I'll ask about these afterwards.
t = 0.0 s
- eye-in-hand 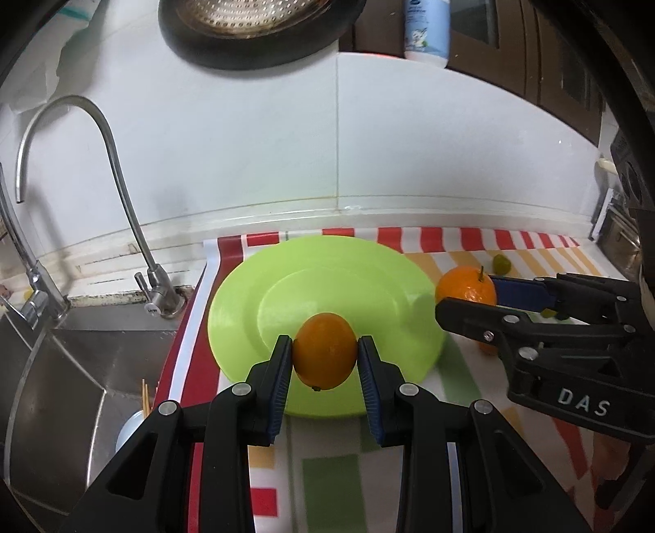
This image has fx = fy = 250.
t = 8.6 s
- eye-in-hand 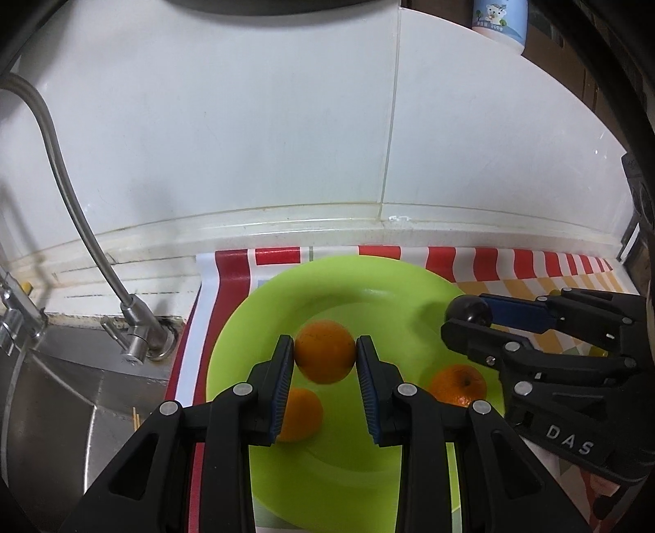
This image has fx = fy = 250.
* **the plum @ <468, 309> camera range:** 12.4 cm
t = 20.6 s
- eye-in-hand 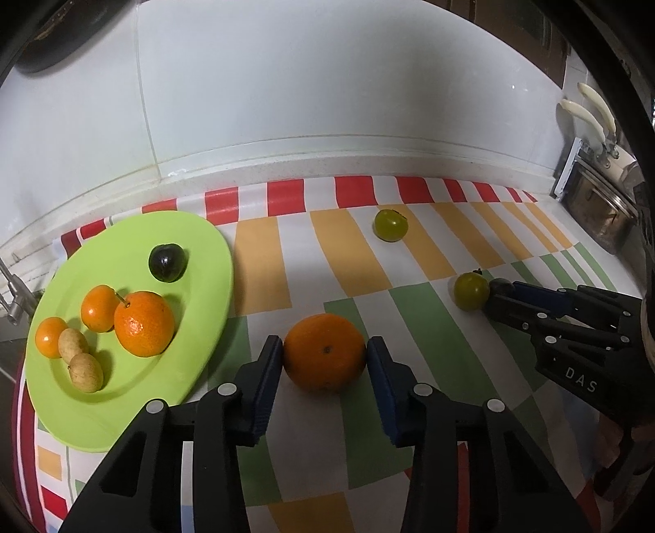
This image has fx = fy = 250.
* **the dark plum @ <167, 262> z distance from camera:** 15.2 cm
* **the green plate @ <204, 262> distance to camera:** 16.5 cm
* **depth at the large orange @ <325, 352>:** 10.5 cm
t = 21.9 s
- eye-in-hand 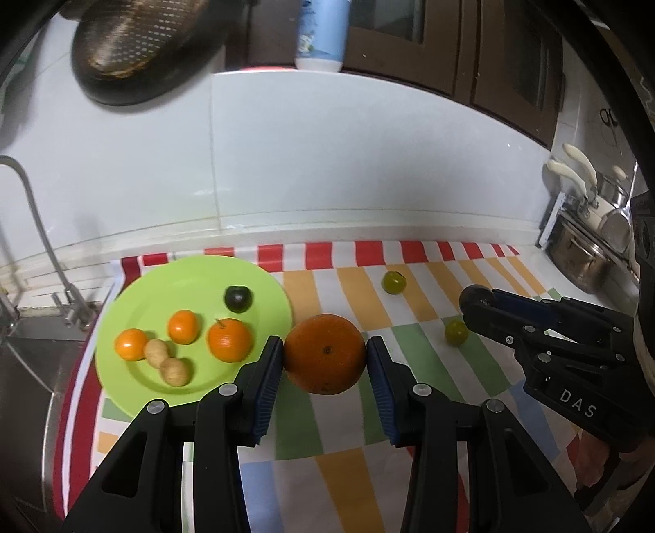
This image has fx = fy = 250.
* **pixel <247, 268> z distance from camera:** 28.8 cm
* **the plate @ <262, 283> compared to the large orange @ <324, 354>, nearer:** the large orange
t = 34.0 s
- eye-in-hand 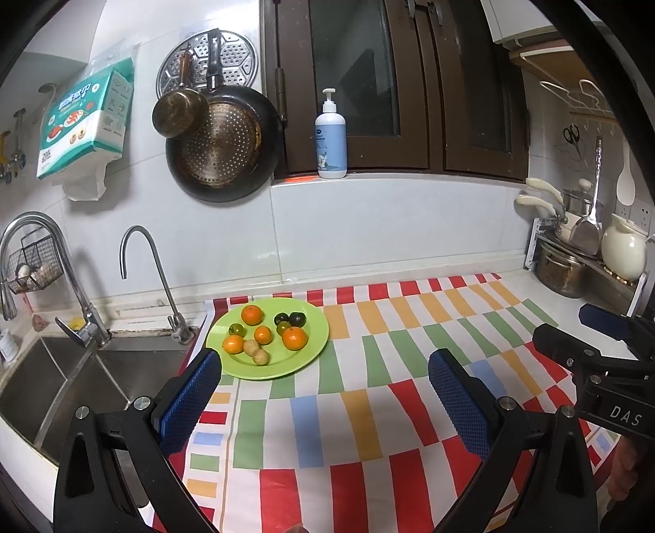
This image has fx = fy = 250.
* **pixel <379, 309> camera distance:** 49.5 cm
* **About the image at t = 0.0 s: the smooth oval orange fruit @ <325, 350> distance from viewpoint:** 10.9 cm
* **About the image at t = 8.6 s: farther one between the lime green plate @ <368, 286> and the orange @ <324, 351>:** the lime green plate
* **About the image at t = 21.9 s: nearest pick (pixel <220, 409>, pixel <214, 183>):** pixel <220, 409>
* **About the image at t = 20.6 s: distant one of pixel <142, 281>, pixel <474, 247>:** pixel <474, 247>
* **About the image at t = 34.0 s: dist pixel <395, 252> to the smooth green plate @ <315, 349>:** 28.9 cm
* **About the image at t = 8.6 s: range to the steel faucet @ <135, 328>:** 15.8 cm
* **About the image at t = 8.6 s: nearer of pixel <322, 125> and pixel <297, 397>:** pixel <297, 397>
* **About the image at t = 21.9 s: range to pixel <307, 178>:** 29.8 cm
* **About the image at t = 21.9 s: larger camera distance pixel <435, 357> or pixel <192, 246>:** pixel <192, 246>
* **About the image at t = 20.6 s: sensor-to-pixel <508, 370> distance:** 12.9 cm
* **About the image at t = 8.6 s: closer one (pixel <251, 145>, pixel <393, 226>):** pixel <251, 145>
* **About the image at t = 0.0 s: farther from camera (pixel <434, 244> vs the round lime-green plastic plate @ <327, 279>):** pixel <434, 244>
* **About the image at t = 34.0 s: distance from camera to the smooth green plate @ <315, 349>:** 38.2 cm
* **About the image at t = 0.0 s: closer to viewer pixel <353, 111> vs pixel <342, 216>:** pixel <353, 111>
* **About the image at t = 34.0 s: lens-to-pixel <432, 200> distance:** 49.6 cm
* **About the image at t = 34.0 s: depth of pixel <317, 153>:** 45.3 cm
